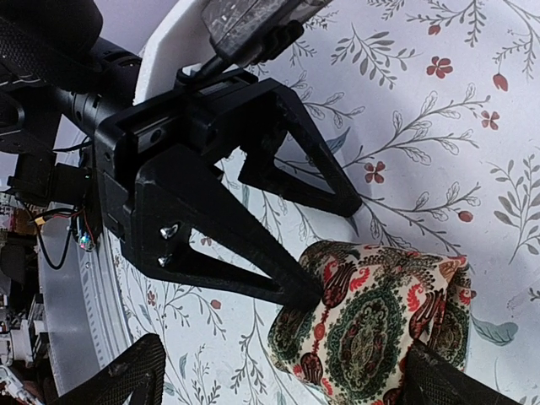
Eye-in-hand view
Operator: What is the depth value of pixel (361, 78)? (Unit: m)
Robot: It's about 0.172 m away.
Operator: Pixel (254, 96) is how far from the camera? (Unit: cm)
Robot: Close to 13.1 cm.
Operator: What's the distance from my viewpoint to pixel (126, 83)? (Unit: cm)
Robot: 11.9 cm, roughly.
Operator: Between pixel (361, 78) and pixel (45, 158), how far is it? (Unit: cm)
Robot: I get 41.0 cm.
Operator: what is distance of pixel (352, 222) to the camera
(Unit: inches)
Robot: The camera is 6.4 in from pixel (352, 222).
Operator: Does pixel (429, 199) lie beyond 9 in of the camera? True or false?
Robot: false
